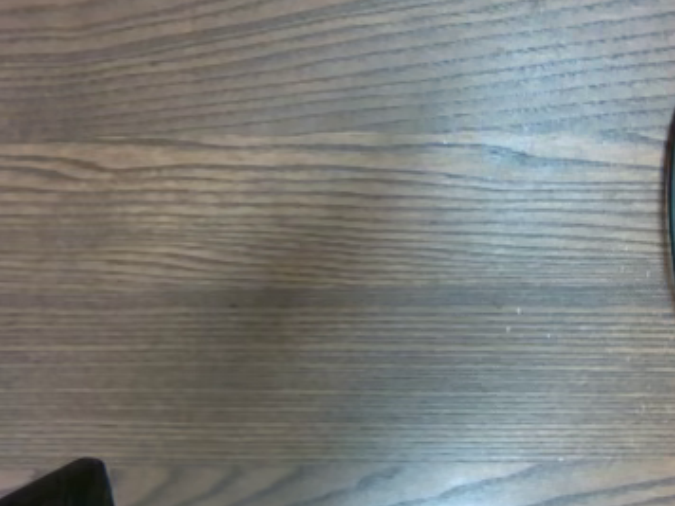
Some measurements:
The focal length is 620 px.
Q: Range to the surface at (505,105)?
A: 283mm
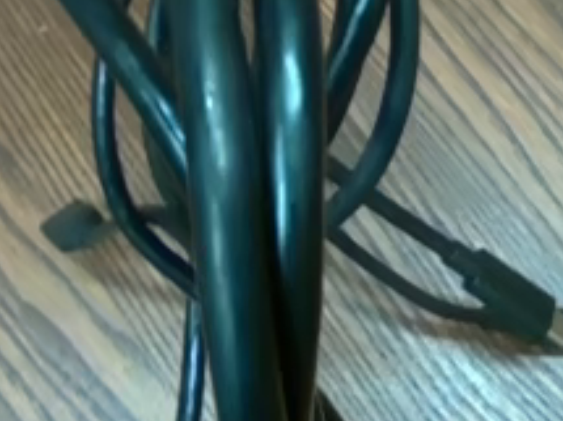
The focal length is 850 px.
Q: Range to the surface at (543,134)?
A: 251mm
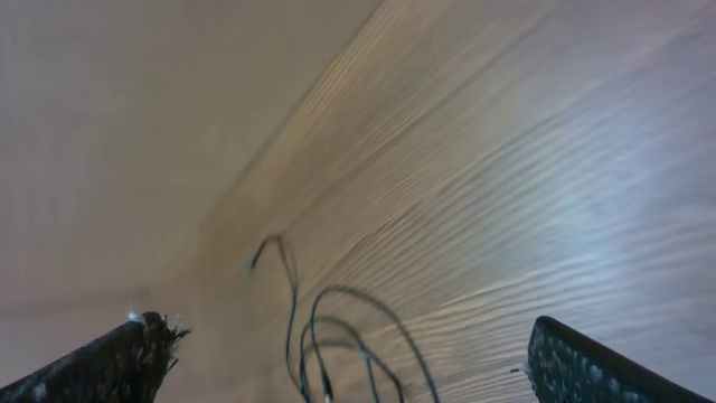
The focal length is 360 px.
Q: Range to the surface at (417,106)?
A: 440mm
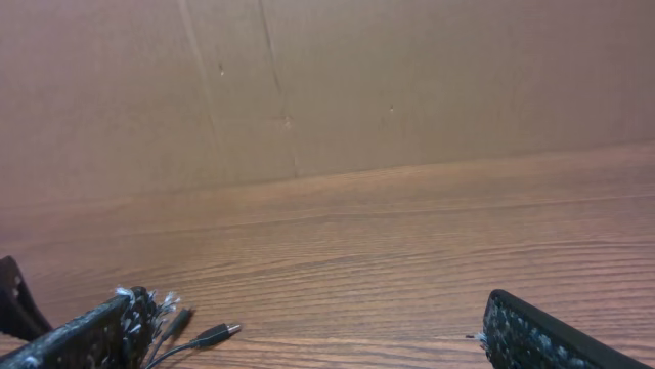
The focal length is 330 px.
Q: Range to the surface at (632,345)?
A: 253mm
